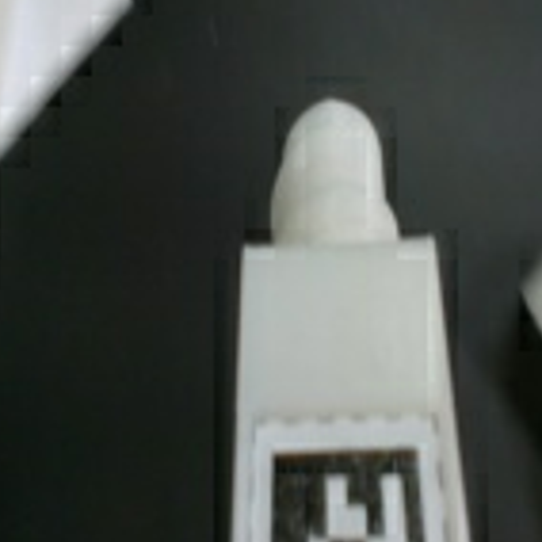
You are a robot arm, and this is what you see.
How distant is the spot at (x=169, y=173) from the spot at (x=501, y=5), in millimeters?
About 124 millimeters.
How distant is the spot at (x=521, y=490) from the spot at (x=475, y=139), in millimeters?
About 70 millimeters.
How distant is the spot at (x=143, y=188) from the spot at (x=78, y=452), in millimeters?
About 52 millimeters.
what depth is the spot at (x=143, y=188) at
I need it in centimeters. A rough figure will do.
About 21 centimeters.
